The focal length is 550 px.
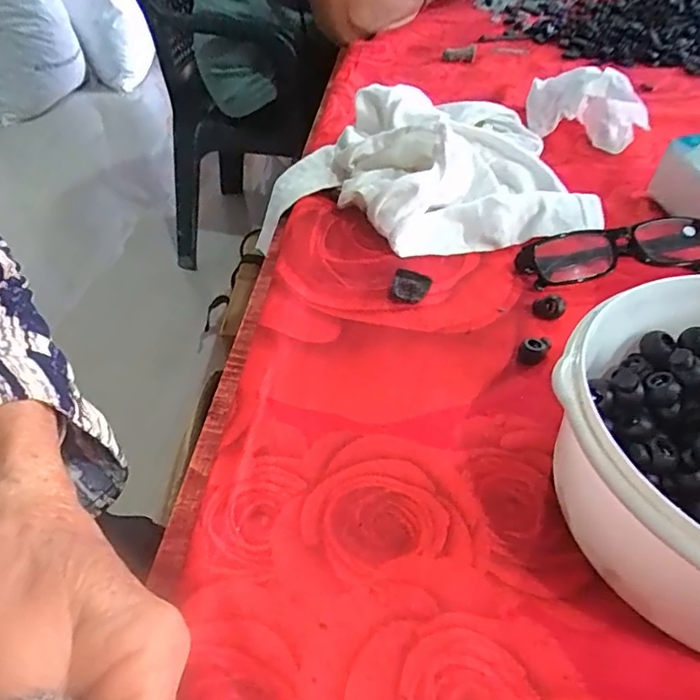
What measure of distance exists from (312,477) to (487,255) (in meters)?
0.219

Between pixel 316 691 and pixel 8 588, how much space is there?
10.9 cm

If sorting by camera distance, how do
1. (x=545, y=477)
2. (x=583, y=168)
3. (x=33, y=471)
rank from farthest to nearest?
(x=583, y=168), (x=545, y=477), (x=33, y=471)

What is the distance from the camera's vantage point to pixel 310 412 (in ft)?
0.968

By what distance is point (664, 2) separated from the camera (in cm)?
67.0

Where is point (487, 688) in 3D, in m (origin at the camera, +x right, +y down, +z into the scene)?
(0.051, 0.125, 0.203)

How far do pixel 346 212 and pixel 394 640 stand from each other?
0.314 m

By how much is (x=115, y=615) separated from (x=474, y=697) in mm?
130

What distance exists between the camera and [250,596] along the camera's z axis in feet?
0.723

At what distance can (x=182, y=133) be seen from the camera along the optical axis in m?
1.005

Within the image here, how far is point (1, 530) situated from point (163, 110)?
204.7 cm

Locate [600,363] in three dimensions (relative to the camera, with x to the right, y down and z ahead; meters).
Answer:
(0.124, 0.006, 0.271)

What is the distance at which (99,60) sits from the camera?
1.859 meters

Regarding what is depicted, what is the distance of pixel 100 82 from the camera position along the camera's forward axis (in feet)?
6.208

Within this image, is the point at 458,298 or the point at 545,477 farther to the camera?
the point at 458,298

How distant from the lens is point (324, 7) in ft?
2.439

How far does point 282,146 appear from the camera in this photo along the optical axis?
0.926m

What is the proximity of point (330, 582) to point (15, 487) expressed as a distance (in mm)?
124

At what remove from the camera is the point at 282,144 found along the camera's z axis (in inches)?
36.39

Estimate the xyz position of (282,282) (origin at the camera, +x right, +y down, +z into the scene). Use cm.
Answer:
(-4.5, -4.5, 36.7)

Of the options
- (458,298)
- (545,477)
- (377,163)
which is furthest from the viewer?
(377,163)

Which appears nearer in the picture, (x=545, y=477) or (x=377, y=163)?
(x=545, y=477)

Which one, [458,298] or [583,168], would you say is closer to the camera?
[458,298]
